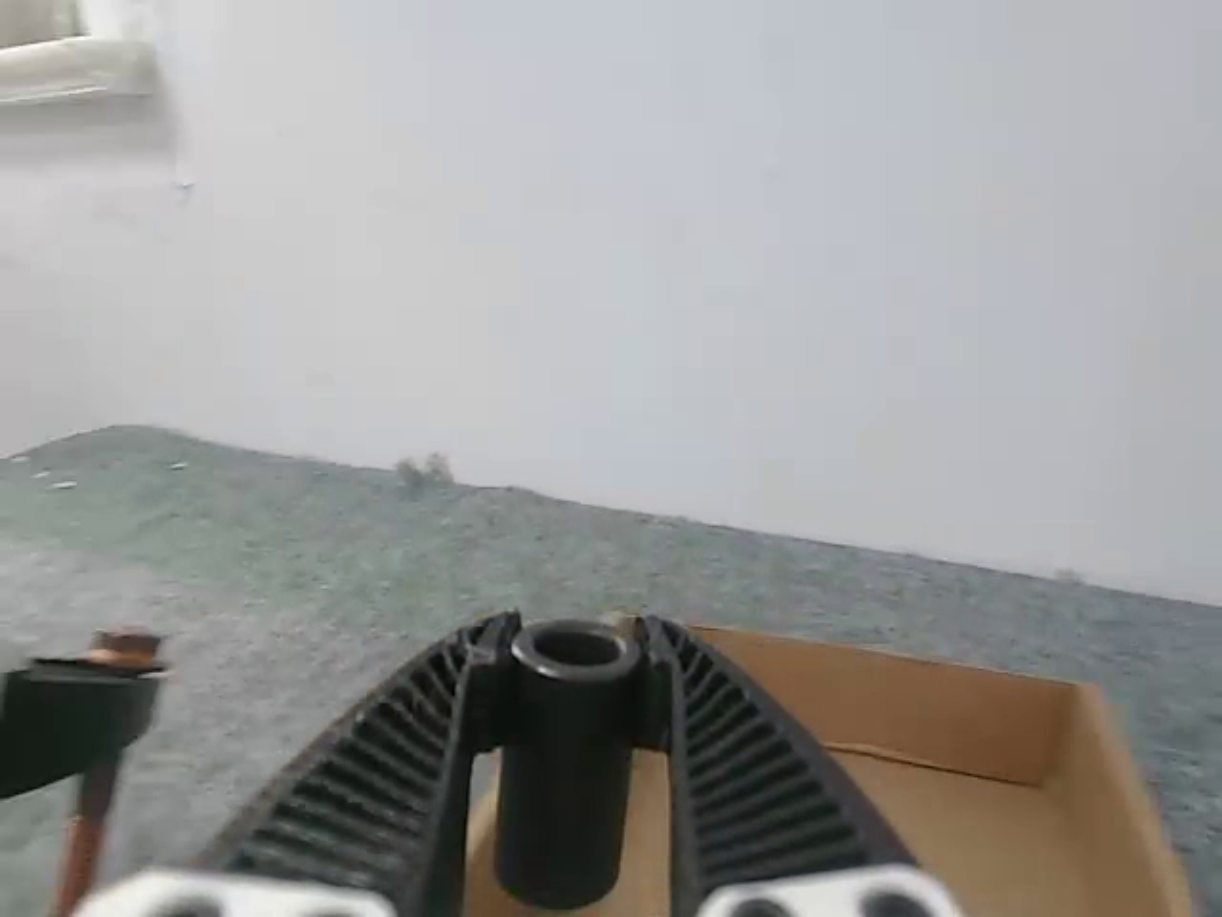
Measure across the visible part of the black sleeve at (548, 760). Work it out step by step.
Real size ~ 1.7 cm
Opposite edges: (502, 758), (630, 766)
Apparent size = sqrt((630 - 502)**2 + (766 - 758)**2) = 128 px
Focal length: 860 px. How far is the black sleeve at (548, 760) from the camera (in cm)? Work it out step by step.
Depth = focal length * real size / apparent size = 860 * 1.7 / 128 = 11.4 cm
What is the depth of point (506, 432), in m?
0.50
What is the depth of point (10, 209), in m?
0.64
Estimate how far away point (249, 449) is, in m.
0.60
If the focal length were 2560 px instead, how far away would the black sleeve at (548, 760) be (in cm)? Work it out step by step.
Depth = focal length * real size / apparent size = 2560 * 1.7 / 128 = 34.0 cm
